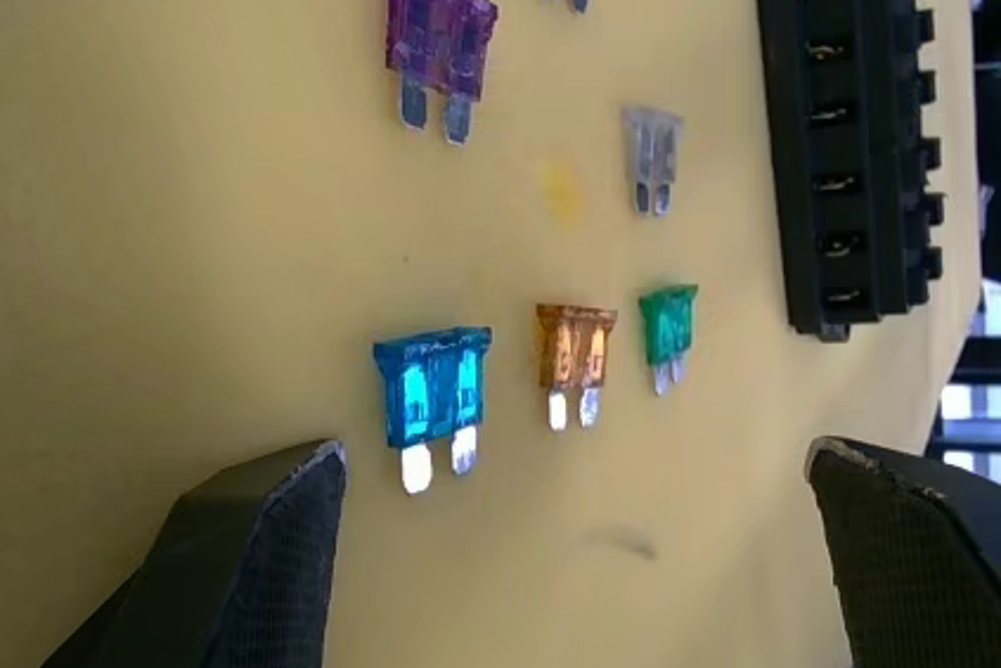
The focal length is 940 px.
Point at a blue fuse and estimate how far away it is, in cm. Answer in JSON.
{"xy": [434, 370], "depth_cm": 11.2}
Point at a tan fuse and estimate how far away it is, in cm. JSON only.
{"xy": [576, 330], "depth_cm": 14.2}
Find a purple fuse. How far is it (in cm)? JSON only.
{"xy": [438, 27], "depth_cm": 11.4}
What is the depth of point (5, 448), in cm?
7.1
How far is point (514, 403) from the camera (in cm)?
13.0
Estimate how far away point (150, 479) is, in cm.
8.2
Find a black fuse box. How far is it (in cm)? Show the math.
Location: (845, 27)
Endpoints: (769, 125), (921, 119)
Size in the image = sqrt((921 - 769)^2 + (125 - 119)^2) = 152 px
True size ≈ 3.8 cm
Distance = focal length * true size / size in the image = 940 * 3.8 / 152 = 23.5 cm
